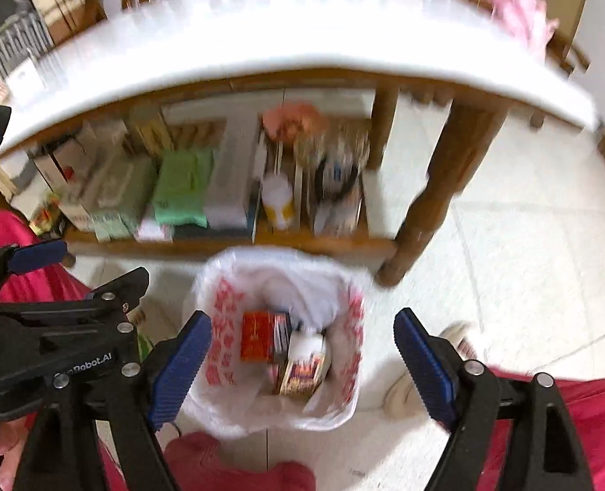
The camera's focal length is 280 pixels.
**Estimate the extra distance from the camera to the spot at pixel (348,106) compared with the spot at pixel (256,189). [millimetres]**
Roughly 426 mm.

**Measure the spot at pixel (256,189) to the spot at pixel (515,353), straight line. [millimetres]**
The distance is about 693 mm.

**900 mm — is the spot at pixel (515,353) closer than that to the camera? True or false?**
true

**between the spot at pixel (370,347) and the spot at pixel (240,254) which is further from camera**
That's the spot at pixel (370,347).

